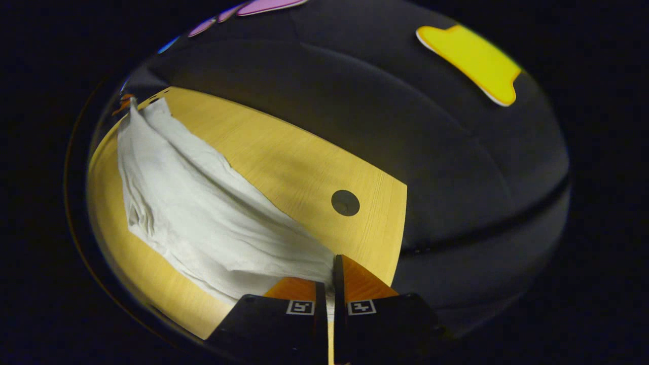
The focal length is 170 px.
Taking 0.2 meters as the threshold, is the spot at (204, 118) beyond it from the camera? Yes
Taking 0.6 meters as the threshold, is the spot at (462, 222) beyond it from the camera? No
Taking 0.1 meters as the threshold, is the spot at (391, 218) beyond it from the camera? Yes
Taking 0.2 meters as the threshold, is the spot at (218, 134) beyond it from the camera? Yes
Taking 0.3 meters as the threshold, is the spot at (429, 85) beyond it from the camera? No
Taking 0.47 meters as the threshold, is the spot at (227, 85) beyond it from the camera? No
